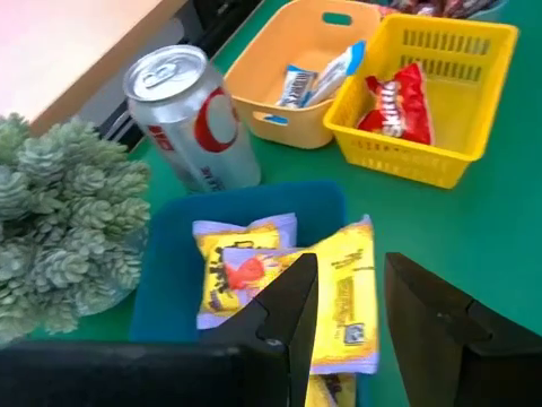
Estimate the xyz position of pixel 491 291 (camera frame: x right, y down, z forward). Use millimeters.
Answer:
(149, 59, 232)

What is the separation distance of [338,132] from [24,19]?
559 millimetres

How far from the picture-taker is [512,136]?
0.293 metres

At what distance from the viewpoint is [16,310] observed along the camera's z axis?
197 millimetres

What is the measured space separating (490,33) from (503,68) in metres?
0.054

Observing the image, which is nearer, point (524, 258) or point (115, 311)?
point (524, 258)

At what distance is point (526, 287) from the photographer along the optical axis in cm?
22.7

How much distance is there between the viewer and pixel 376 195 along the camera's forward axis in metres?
0.294

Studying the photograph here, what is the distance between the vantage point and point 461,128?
1.010 ft

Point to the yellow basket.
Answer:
(425, 92)

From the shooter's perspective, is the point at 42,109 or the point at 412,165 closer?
the point at 412,165

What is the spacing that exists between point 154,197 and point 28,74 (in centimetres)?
27.4

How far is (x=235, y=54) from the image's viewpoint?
0.448 m

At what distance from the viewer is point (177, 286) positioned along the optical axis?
0.819 ft

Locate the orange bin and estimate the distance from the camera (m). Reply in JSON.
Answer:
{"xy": [300, 57], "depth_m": 0.404}

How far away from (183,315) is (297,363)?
7.70 inches

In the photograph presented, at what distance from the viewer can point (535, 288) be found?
0.226 m

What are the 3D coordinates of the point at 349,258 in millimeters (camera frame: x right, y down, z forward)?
(42, 29, 191)

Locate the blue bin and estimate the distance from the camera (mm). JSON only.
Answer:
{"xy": [165, 305], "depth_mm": 233}

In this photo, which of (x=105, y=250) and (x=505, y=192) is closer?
(x=105, y=250)
